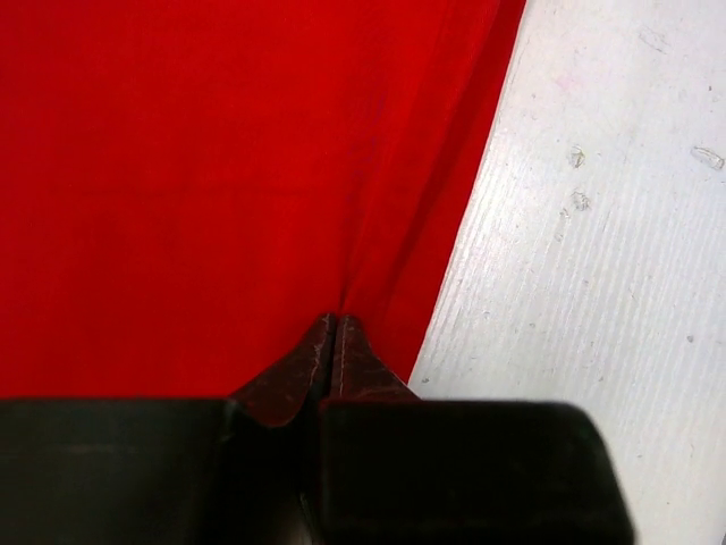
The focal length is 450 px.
Input: Give me the range from the camera to the point at x=110, y=194. Measure in centimeters.
Output: 14.5 cm
Input: Tell me the distance from the viewpoint to the red cloth at pixel x=170, y=170. Measure in centimeters.
Output: 14.7 cm
Input: Less than 10 cm between the lens and the point at x=649, y=276?
Output: no
Input: From where this photo was taken, how far away is the point at x=684, y=316? Measure in centimeters.
Output: 16.7 cm
